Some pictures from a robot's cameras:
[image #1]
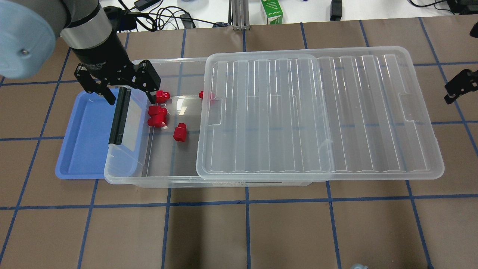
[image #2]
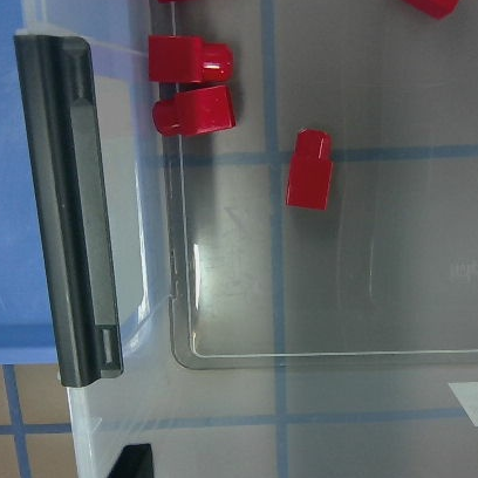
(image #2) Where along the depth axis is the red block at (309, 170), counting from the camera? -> Around 412 mm
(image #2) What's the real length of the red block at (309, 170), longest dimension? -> Around 59 mm
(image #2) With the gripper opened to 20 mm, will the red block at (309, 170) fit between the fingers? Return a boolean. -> False
